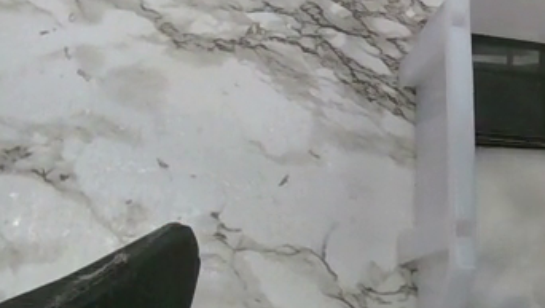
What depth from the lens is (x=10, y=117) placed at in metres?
0.334

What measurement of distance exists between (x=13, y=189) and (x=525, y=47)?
254 millimetres

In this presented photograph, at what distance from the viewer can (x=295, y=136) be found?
0.346 metres

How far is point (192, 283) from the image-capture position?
0.501 feet

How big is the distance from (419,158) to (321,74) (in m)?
0.066

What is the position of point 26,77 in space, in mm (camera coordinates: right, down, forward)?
(-106, -34, 339)

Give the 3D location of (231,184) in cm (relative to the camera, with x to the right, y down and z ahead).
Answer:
(-1.7, 1.4, 33.7)

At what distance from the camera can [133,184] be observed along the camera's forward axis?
0.332 metres

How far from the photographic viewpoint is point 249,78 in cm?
35.0

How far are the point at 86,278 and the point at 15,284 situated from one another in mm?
218

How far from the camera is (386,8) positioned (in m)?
0.368

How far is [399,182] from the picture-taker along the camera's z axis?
1.135 ft

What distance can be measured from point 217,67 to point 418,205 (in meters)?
0.119

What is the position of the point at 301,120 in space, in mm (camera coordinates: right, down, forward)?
(16, -17, 348)

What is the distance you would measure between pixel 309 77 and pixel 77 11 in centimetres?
11.1

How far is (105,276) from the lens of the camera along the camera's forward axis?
117 millimetres

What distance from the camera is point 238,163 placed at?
33.9 cm

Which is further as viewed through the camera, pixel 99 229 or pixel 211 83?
pixel 211 83

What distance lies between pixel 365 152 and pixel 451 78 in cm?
8.1
